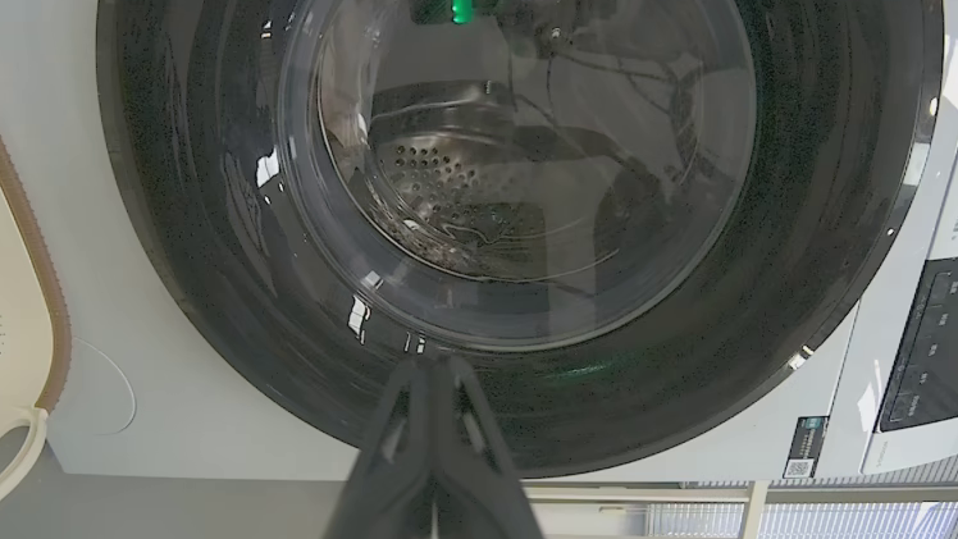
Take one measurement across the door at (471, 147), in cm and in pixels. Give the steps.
True span ≈ 43.8 cm
Opposite edges: (108, 147), (911, 147)
Span in the image = 911 - 108 = 803 px
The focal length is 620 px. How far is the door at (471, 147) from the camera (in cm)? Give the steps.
Distance from the camera = focal length * true span / span in the image = 620 * 43.8 / 803 = 33.8 cm
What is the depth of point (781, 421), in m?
0.430
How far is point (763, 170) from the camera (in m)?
0.356
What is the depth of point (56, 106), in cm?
39.4
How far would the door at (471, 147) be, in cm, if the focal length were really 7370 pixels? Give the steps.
Distance from the camera = focal length * true span / span in the image = 7370 * 43.8 / 803 = 402.0 cm
